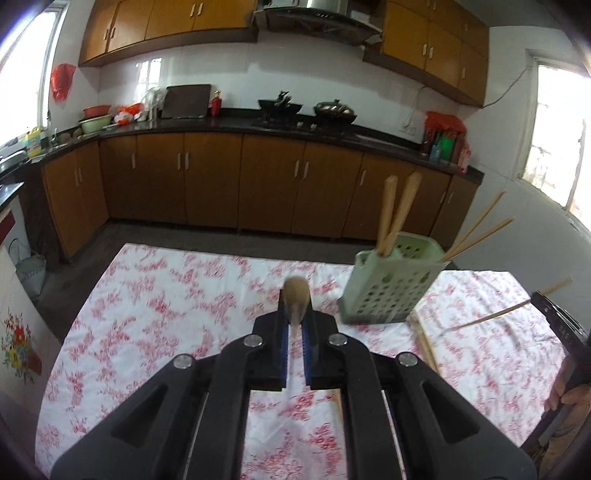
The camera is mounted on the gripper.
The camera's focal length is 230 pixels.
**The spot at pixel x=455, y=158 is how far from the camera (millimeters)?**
1529 mm

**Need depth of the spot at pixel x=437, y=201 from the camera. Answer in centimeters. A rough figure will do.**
149 cm

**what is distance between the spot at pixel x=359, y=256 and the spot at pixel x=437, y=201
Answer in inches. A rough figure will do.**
63 in

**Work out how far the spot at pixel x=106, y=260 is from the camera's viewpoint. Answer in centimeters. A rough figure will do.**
110 cm

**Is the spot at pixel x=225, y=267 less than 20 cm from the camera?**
no

